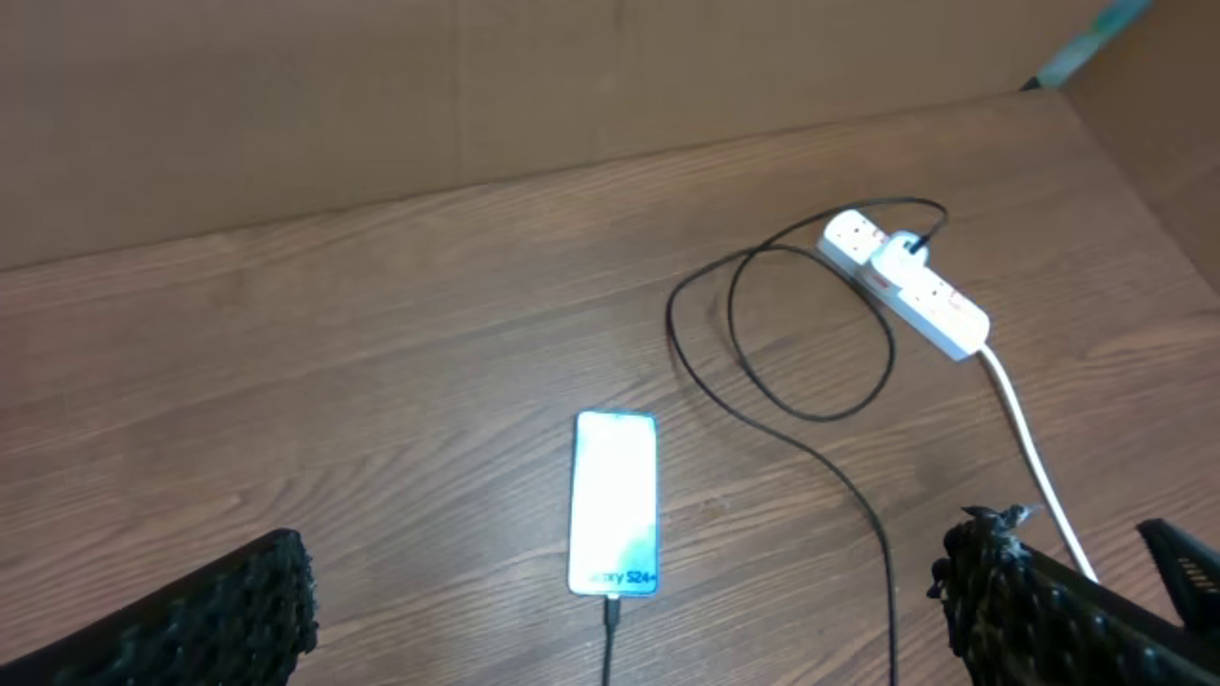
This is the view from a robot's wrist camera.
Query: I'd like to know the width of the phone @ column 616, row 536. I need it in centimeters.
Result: 7.5 cm
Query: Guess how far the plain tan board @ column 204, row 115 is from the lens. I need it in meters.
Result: 0.482 m
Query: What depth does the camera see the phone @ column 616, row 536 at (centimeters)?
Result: 53.4 cm
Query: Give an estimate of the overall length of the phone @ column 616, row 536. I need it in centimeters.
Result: 15.7 cm
